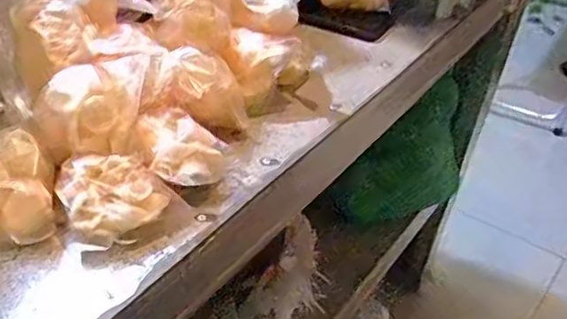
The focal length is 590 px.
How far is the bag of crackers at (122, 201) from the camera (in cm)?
50.5
